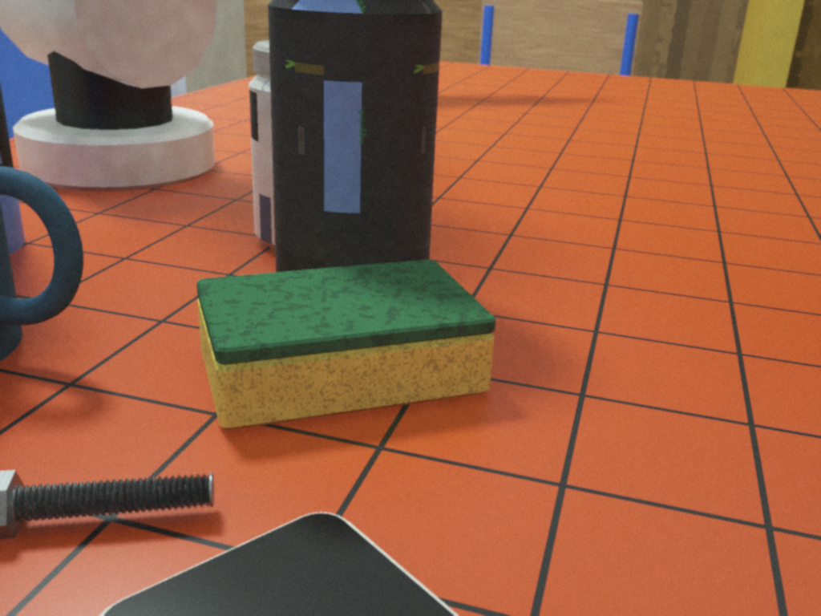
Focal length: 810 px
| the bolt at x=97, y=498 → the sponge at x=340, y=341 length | 89 millimetres. |
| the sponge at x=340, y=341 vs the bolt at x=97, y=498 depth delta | 50 millimetres. |
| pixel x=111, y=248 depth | 426 millimetres. |
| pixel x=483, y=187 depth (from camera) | 570 millimetres. |
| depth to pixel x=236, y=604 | 187 millimetres. |
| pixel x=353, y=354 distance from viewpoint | 272 millimetres. |
